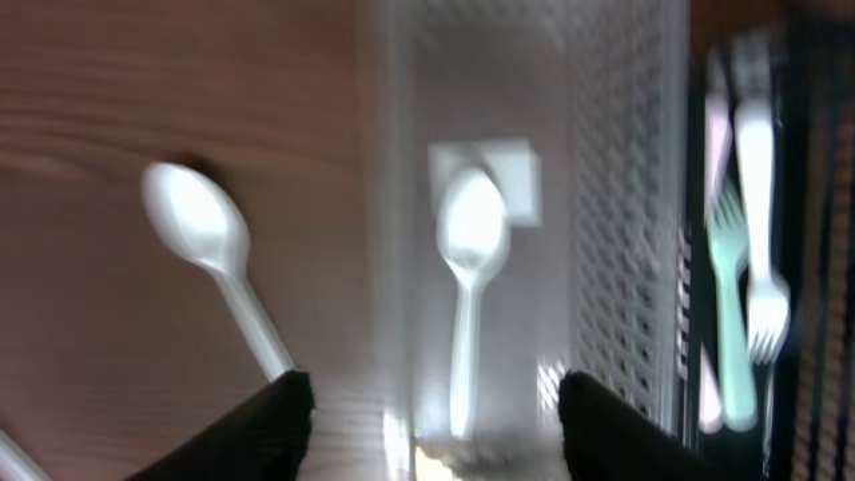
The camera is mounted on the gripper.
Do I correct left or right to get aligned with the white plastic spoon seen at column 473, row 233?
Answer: right
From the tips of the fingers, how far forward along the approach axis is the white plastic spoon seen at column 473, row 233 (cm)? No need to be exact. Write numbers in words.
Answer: eighteen centimetres
